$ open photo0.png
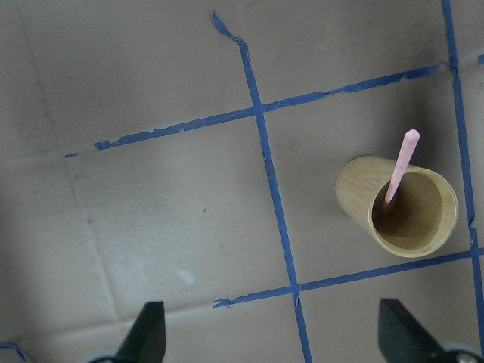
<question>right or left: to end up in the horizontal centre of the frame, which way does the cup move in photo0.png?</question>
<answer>Left</answer>
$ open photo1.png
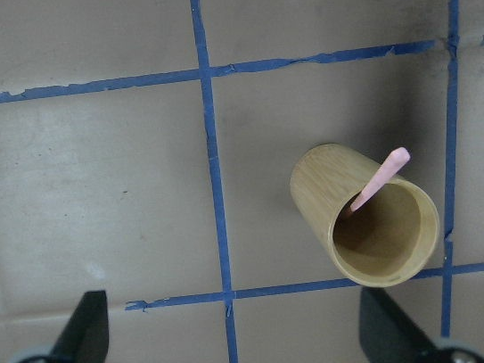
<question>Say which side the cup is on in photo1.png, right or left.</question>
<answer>Right</answer>
